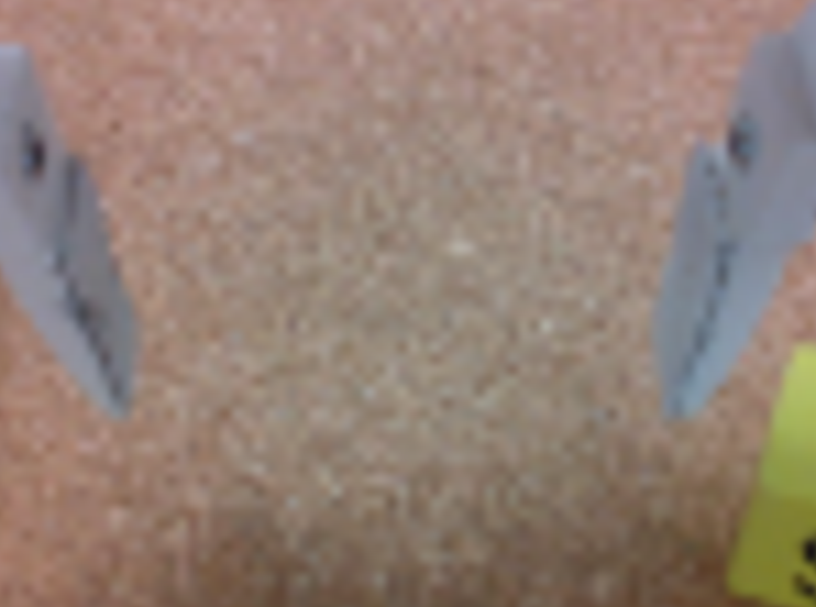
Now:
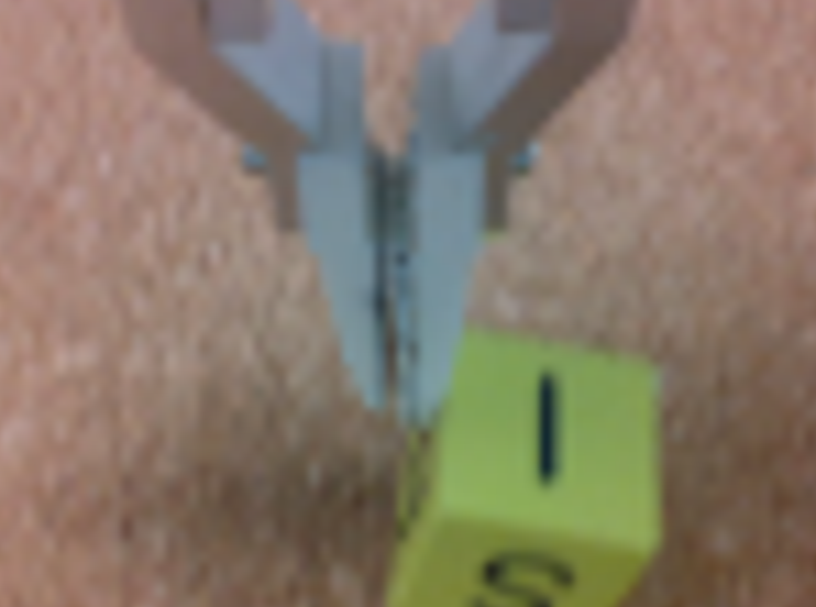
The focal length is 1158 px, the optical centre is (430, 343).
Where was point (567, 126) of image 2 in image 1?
out of view
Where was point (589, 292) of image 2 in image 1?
out of view
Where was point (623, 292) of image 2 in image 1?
out of view
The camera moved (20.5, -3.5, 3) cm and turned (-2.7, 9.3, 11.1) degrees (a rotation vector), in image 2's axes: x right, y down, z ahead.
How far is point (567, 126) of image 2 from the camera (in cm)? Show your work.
Match in image 1: out of view, so can't triangulate
Depth by eye ≈ 27.6 cm
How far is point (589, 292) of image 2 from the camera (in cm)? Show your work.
Match in image 1: out of view, so can't triangulate
Depth by eye ≈ 24.5 cm
